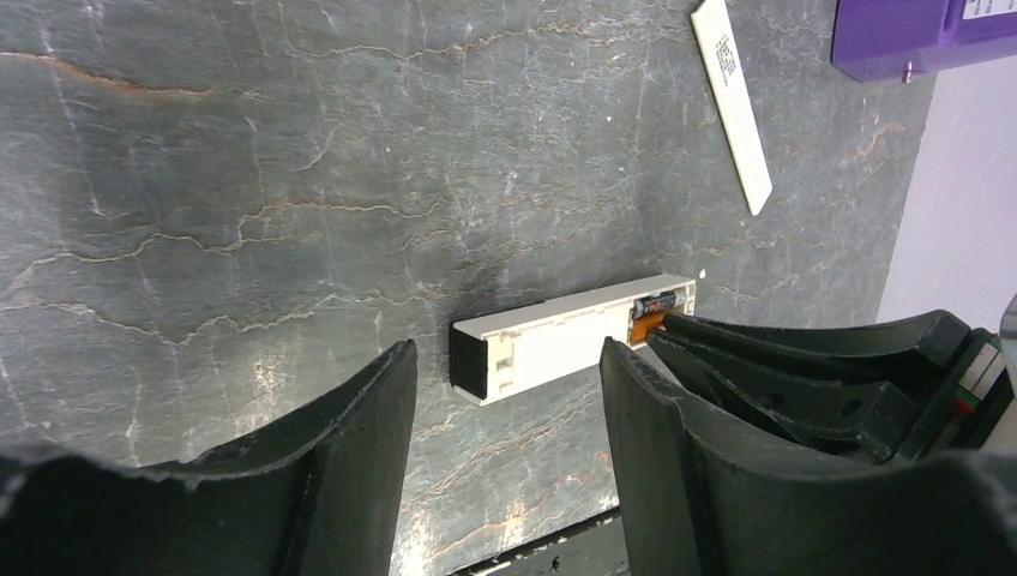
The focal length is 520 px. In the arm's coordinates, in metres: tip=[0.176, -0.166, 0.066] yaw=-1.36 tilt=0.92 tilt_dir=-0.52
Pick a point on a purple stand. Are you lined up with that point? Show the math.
Purple stand: at (902, 39)
Going straight down, the gripper lands at: (404, 313)
Offset right in the image ≈ 0.382 m
Offset up in the image ≈ 0.143 m
Image right, in the arm's axes = (cos(yaw), sin(yaw)) = (cos(-1.36), sin(-1.36)) = (0.209, -0.978)
Image up, in the arm's axes = (-sin(yaw), cos(yaw)) = (0.978, 0.209)
Move = offset right · image right + offset up · image up = 0.382 · (0.209, -0.978) + 0.143 · (0.978, 0.209) = (0.220, -0.344) m
Goal = tip + move = (0.176, -0.166) + (0.220, -0.344) = (0.396, -0.510) m
Length of the move = √(0.220² + (-0.344)²) = 0.408 m
Lined up (within 0.02 m)? 0.408 ≥ 0.02, so no
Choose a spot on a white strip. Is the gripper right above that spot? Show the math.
White strip: at (739, 135)
Going straight down, the gripper lands at: (404, 313)
Offset right in the image ≈ 0.238 m
Offset up in the image ≈ 0.073 m
Image right, in the arm's axes = (cos(yaw), sin(yaw)) = (cos(-1.36), sin(-1.36)) = (0.209, -0.978)
Image up, in the arm's axes = (-sin(yaw), cos(yaw)) = (0.978, 0.209)
Move = offset right · image right + offset up · image up = 0.238 · (0.209, -0.978) + 0.073 · (0.978, 0.209) = (0.121, -0.218) m
Goal = tip + move = (0.176, -0.166) + (0.121, -0.218) = (0.297, -0.384) m
Length of the move = √(0.121² + (-0.218)²) = 0.249 m
Lined up (within 0.02 m)? 0.249 ≥ 0.02, so no
